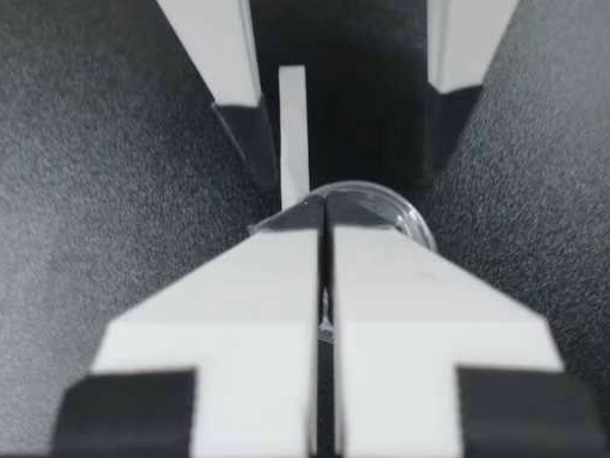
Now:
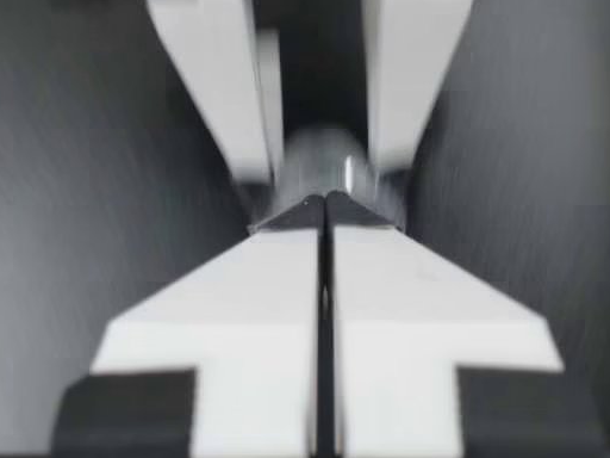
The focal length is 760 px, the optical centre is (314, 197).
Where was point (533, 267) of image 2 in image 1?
[582, 289]
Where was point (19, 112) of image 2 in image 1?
[16, 114]
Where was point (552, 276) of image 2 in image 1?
[604, 298]
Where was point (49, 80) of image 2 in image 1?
[48, 78]
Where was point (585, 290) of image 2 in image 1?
out of view
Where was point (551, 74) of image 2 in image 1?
[602, 69]
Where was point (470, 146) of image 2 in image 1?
[512, 151]
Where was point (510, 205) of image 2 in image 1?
[557, 219]
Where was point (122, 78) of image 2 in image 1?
[128, 75]
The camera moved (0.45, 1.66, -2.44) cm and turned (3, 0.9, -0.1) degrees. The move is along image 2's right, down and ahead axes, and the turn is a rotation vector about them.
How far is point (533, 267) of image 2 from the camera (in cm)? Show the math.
In image 1: (582, 289)
Lens distortion: small
With the camera's turn undone = (582, 289) rotated by (-3, -0.9, 0.1) degrees = (570, 330)
Disparity in y = 330 - 267 = 63 px
Pixels from centre = 330 - 197 = 133 px
Depth = (focal length * move down - pixels from centre * move ahead) / disparity = (760 * 1.66 - 133 * (-2.44)) / 63 = (1261.6 - (-324.52)) / 63 = 1586.12 / 63 = 25.2 cm
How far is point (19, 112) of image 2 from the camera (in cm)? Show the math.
In image 1: (16, 114)
Lens distortion: small
With the camera's turn undone = (16, 114) rotated by (-3, -0.9, 0.1) degrees = (4, 153)
Disparity in y = 153 - 112 = 41 px
Pixels from centre = 153 - 197 = -44 px
Depth = (focal length * move down - pixels from centre * move ahead) / disparity = (760 * 1.66 - (-44) * (-2.44)) / 41 = (1261.6 - 107.36) / 41 = 1154.24 / 41 = 28.2 cm
